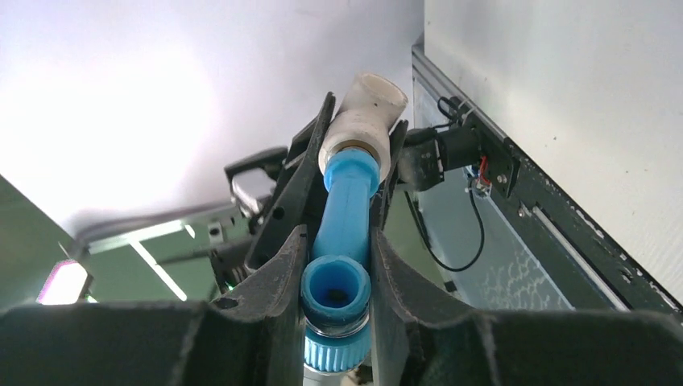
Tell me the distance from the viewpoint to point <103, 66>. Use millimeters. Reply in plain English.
Its depth is about 644 mm.

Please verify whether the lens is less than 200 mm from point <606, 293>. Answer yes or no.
No.

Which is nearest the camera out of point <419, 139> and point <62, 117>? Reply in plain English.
Point <419, 139> is closer.

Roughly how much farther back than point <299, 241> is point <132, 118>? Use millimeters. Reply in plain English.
Around 601 mm, I think.

